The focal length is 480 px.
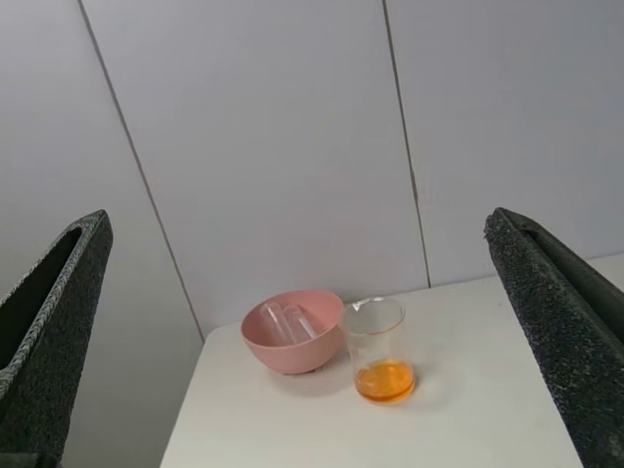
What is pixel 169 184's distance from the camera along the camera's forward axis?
28.67 inches

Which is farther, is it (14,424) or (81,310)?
(81,310)

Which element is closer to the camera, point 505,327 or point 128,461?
point 505,327

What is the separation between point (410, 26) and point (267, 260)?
40.2cm

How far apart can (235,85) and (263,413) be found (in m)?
0.450

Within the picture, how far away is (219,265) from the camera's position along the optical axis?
787 mm

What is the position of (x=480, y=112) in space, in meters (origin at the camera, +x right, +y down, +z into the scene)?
(0.234, -0.169, 0.692)

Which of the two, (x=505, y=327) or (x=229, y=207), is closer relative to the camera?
(x=505, y=327)

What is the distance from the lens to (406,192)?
2.426 ft

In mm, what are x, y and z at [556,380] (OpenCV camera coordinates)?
(47, 28, 96)

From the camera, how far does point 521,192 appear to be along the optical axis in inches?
29.11

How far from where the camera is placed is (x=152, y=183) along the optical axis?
728 mm

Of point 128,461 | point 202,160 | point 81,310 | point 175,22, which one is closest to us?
point 81,310

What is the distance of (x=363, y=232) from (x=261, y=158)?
0.200 m

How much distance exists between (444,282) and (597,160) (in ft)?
0.909

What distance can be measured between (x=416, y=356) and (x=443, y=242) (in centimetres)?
21.2

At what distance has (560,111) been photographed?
27.23 inches

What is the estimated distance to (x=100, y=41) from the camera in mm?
642

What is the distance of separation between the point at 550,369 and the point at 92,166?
0.736 meters

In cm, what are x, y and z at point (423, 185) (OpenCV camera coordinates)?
(16.5, -7.3, 73.5)

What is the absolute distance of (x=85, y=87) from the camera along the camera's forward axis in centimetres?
66.1

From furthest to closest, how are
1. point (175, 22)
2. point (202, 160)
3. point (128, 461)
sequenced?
1. point (128, 461)
2. point (202, 160)
3. point (175, 22)

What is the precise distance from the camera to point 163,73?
26.11 inches
